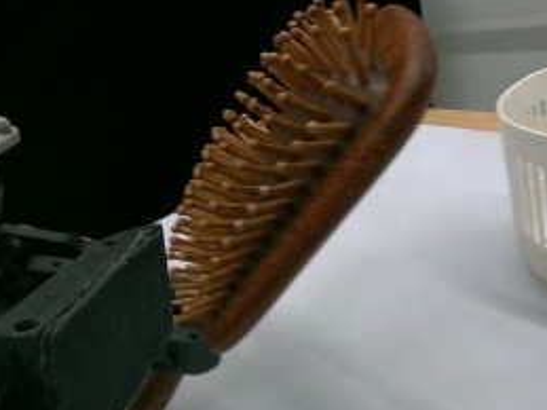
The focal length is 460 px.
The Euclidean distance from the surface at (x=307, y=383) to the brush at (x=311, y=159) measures 15.6 cm.
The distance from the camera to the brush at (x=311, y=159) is 13.8 cm.
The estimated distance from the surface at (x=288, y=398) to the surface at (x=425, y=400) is 7.3 cm.
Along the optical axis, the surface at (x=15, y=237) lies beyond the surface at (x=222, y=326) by 6.9 cm.
